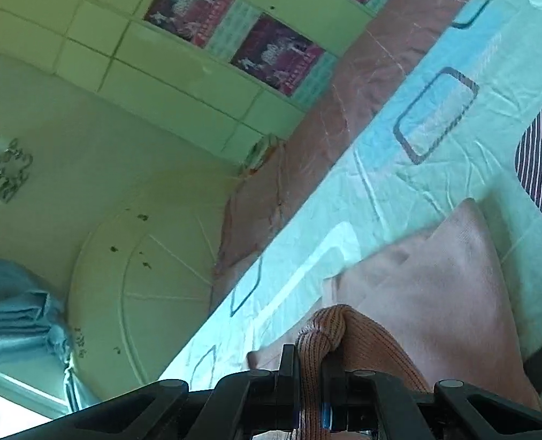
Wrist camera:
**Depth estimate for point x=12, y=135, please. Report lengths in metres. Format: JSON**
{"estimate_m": 1.817}

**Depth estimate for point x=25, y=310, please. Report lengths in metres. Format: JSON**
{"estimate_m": 1.149}

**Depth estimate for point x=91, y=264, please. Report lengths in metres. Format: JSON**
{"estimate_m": 1.531}

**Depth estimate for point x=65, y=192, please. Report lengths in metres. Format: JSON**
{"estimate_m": 1.783}

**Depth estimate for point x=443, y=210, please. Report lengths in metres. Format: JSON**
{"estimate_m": 0.320}

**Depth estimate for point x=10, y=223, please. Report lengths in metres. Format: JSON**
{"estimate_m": 1.488}

